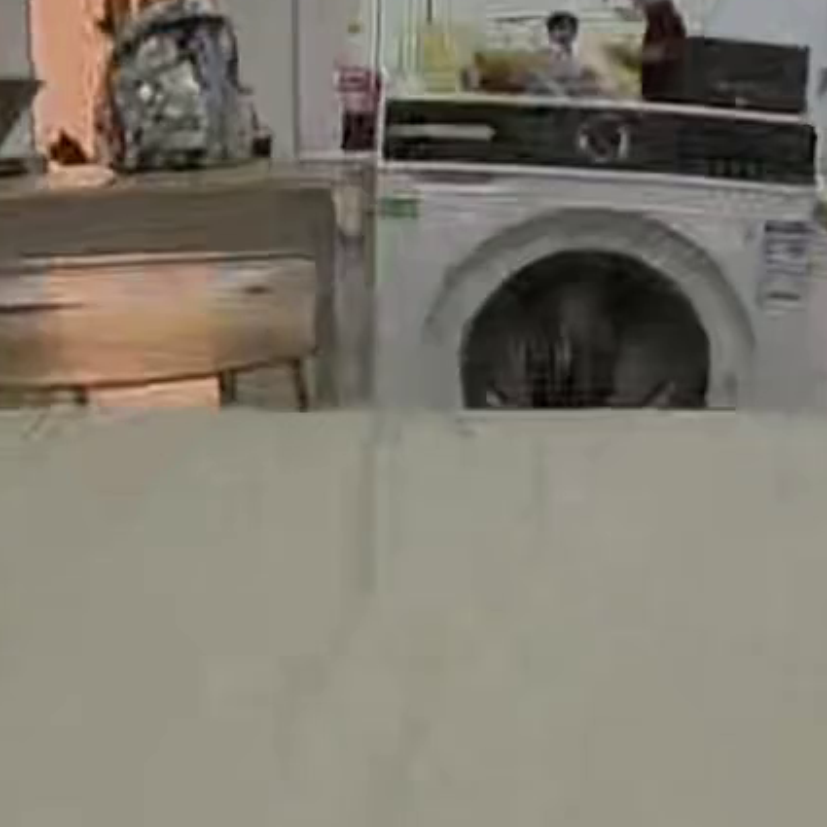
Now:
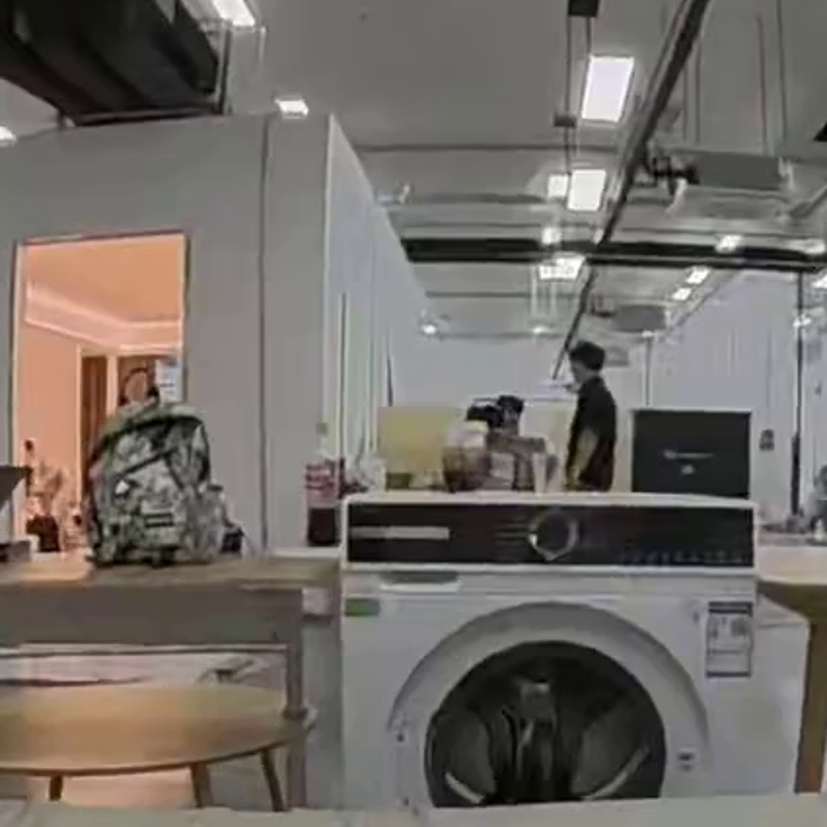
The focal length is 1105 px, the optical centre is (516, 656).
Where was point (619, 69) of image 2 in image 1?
out of view
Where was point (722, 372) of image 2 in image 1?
[782, 5]
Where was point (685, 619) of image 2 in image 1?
[738, 235]
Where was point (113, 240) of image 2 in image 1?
out of view
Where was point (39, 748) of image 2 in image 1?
[62, 363]
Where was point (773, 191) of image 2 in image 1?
out of view
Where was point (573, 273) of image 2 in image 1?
out of view
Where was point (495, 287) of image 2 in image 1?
out of view
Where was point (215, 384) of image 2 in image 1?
out of view
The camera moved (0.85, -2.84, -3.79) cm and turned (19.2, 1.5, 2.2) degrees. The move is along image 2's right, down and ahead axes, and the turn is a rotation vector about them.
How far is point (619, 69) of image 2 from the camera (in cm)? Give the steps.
Same point in image 1: out of view, so can't triangulate
Estimated depth ≈ 648.6 cm
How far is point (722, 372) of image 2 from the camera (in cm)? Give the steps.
Same point in image 1: (782, 5)
Lens distortion: too large to triangulate
Estimated depth ≈ 808.4 cm
